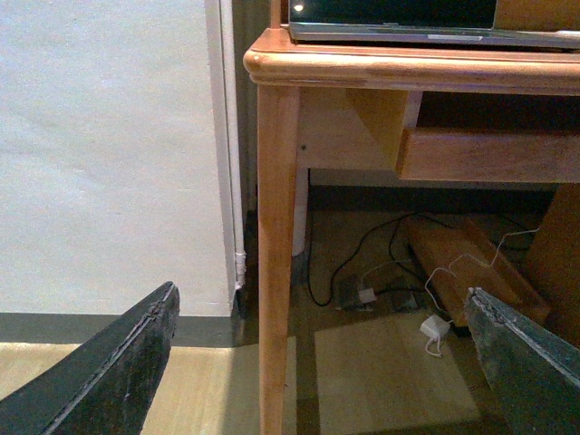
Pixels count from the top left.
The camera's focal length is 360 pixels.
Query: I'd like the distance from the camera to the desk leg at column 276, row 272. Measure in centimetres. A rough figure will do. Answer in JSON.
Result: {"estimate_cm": 44}
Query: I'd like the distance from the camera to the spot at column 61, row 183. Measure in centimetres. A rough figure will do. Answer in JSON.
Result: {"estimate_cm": 69}
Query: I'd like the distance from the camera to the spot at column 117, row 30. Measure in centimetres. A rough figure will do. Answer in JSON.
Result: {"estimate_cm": 57}
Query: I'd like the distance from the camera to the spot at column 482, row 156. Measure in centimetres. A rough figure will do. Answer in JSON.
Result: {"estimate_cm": 33}
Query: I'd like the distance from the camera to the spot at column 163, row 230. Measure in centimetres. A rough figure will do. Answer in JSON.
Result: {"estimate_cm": 77}
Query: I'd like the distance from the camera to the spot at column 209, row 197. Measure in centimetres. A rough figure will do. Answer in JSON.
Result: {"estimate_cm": 73}
